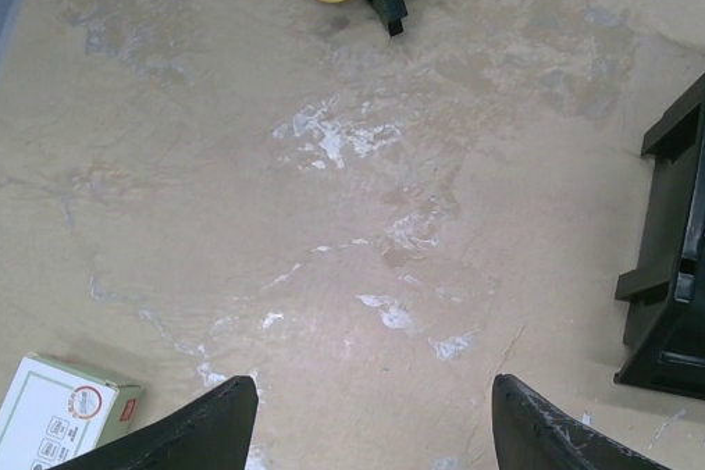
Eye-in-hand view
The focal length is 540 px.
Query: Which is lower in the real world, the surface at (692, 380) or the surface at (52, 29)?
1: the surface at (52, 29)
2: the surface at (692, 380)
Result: 1
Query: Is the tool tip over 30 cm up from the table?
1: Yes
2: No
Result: 2
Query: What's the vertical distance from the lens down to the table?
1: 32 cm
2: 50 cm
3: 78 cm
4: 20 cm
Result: 1
